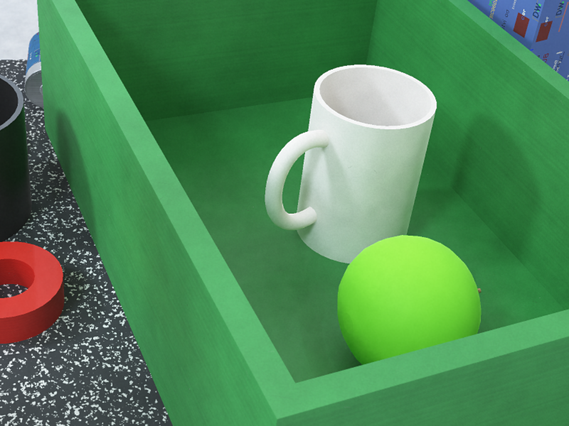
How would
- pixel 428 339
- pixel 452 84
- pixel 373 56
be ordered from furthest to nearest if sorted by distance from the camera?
pixel 373 56, pixel 452 84, pixel 428 339

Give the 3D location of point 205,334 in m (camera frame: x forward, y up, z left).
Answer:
(0.385, -0.050, 0.032)

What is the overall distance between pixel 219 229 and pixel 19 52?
1.706 meters

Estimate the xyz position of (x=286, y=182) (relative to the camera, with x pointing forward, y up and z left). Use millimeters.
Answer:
(635, 21, -1)

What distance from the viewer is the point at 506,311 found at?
55.5cm

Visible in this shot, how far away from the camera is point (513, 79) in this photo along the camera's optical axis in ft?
1.862

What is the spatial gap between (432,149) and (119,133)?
27.5 cm

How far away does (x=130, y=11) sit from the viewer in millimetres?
619

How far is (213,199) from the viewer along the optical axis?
612 mm

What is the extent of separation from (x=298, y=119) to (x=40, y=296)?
0.881 feet

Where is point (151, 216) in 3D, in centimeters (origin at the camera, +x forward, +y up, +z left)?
(43.2, -0.2, 6.1)

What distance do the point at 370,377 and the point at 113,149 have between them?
202 mm

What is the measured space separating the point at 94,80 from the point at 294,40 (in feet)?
0.763

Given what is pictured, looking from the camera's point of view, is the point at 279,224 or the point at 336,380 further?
the point at 279,224

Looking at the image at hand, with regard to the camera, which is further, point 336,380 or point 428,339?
point 428,339

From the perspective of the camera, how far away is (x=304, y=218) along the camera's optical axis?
22.14 inches

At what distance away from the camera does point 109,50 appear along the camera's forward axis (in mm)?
631

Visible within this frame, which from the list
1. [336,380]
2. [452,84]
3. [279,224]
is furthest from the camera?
[452,84]

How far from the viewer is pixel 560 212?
549 mm

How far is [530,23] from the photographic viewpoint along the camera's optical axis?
23.57 inches

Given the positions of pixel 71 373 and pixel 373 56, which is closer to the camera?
pixel 71 373

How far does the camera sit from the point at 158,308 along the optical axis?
1.478ft

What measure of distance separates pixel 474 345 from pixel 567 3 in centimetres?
31.9
